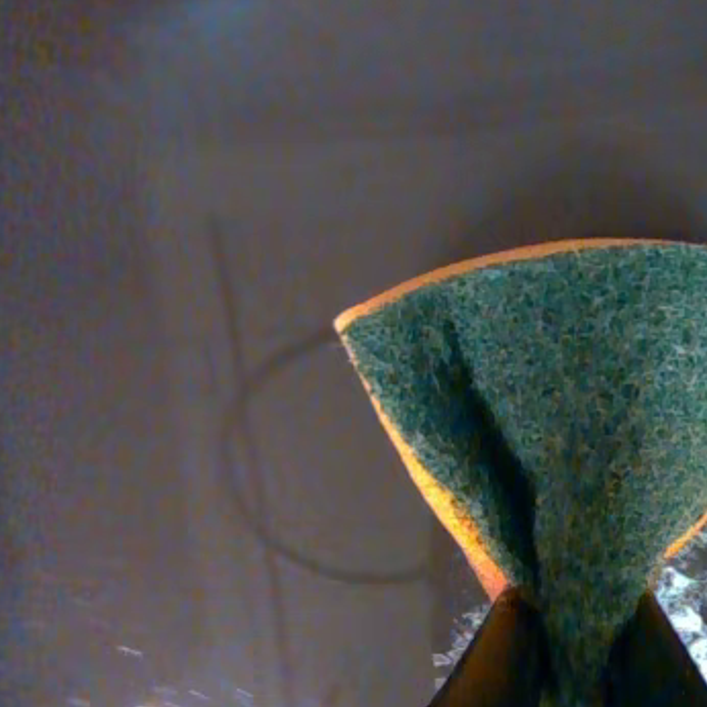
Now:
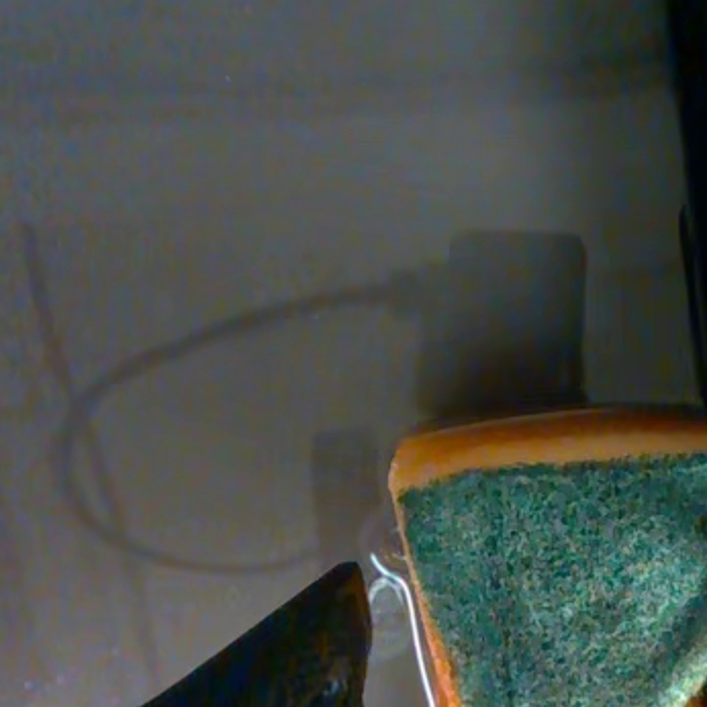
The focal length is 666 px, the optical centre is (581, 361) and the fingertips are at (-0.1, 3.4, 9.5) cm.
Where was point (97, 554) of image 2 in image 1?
[251, 537]
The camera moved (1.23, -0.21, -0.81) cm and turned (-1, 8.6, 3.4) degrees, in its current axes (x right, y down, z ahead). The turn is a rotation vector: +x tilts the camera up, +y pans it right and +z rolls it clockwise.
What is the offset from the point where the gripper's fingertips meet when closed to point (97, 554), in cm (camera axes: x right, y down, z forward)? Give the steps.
Match in image 1: (251, 537)
Lens distortion: small, but the shift is too small to rely on once the turn is undone
Estimated depth: about 11.0 cm
Right of the camera = (x - centre x) * depth / focal length = (97 - 581) * 11.0 / 666 = -8.0 cm
Down from the camera = (y - centre y) * depth / focal length = (554 - 361) * 11.0 / 666 = 3.2 cm
Offset = (right, down, depth) - fingertips = (-8.0, 3.2, 11.0) - (-0.1, 3.4, 9.5) = (-7.9, -0.2, 1.5) cm
If I closed now, would that point be between the fingertips? no
